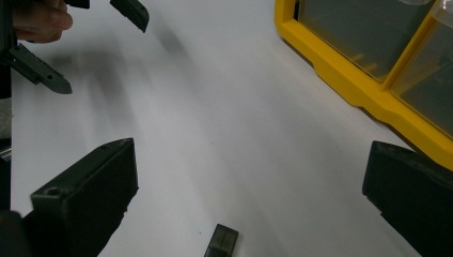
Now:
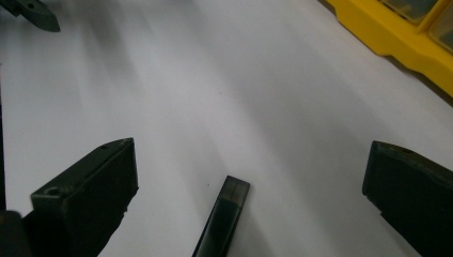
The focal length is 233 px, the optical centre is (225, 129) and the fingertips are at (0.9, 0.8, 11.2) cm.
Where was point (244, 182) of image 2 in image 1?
[232, 230]
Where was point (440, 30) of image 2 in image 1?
[400, 88]
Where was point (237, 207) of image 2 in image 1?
[227, 255]
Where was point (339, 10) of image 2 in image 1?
[316, 65]
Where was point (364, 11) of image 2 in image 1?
[337, 69]
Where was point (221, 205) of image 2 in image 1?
[212, 254]
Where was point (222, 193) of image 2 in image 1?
[213, 241]
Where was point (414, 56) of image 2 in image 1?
[381, 110]
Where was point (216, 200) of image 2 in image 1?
[207, 249]
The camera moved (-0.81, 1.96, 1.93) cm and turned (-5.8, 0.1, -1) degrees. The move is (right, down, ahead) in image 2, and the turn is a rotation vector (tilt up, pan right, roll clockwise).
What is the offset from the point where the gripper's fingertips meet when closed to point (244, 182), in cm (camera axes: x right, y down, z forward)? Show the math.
Same point in image 1: (232, 230)
Lens distortion: small
Without the rotation = (232, 230) rotated by (5.8, -0.1, 1) degrees = (230, 203)
Parallax in y = 203 − 182 = 21 px
Pixels from centre = 203 − 129 = 74 px
Depth = (focal length × move down − pixels from centre × move ahead) / parallax = (233 × 1.96 − 74 × 1.93) / 21 = (456.68 − 142.82) / 21 = 313.86 / 21 = 14.9 cm
Right of the camera = (x − centre x) × depth / focal length = (244 − 225) × 14.9 / 233 = 1.2 cm
Down from the camera = (y − centre y) × depth / focal length = (182 − 129) × 14.9 / 233 = 3.4 cm
From the fingertips = (right, down, depth) − fingertips = (1.2, 3.4, 14.9) − (0.9, 0.8, 11.2) = (0.3, 2.6, 3.7) cm
Between the fingers? no
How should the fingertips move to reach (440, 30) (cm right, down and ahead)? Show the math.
Same point in image 1: (400, 88)
Lens distortion: small
Without the rotation = (400, 88) rotated by (5.8, -0.1, 1) degrees = (404, 66)
Parallax in x = 404 − 440 = -36 px
Pixels from centre = 404 − 225 = 179 px
Depth = (focal length × move right − pixels from centre × move ahead) / parallax = (233 × (-0.81) − 179 × 1.93) / (-36) = (-188.73 − 345.47) / (-36) = -534.2 / (-36) = 14.8 cm
Right of the camera = (x − centre x) × depth / focal length = (440 − 225) × 14.8 / 233 = 13.7 cm
Down from the camera = (y − centre y) × depth / focal length = (30 − 129) × 14.8 / 233 = -6.3 cm
From the fingertips = (right, down, depth) − fingertips = (13.7, -6.3, 14.8) − (0.9, 0.8, 11.2) = (12.8, -7.1, 3.6) cm
Between the fingers? no
